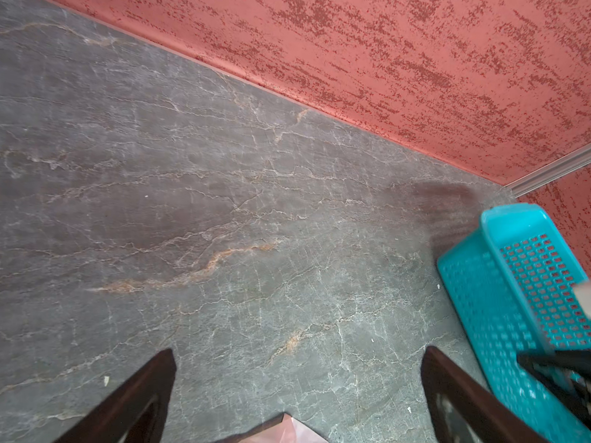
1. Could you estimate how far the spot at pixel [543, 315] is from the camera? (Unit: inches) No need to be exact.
16 inches
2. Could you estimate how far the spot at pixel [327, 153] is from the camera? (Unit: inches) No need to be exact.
16 inches
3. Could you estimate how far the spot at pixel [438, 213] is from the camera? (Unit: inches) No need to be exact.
19 inches
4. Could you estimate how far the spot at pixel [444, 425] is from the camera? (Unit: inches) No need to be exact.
3 inches
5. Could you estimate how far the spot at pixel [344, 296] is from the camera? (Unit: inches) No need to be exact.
12 inches
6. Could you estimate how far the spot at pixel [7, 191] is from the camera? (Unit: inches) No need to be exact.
8 inches
